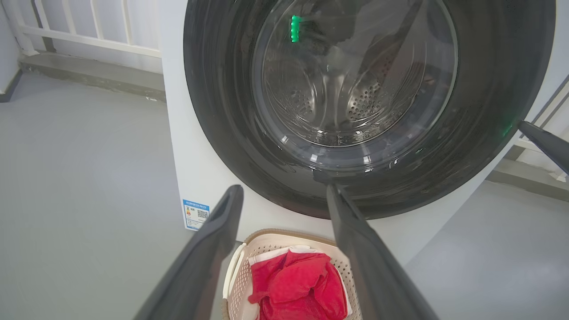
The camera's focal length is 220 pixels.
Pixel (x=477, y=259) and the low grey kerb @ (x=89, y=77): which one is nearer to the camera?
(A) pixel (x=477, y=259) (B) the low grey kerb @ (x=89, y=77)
A

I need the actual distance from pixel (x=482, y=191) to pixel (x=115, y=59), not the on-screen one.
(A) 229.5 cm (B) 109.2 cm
A

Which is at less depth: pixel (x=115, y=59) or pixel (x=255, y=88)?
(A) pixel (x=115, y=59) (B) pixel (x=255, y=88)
B

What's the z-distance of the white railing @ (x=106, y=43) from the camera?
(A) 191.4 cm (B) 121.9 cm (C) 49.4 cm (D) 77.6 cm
B

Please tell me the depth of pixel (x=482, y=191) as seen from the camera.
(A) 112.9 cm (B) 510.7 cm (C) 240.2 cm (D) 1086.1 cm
A

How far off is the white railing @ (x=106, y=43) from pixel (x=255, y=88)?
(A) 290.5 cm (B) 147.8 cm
B

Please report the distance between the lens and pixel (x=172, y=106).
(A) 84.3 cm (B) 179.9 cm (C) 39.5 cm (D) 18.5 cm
C

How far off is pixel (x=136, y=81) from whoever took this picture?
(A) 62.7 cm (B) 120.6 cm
B

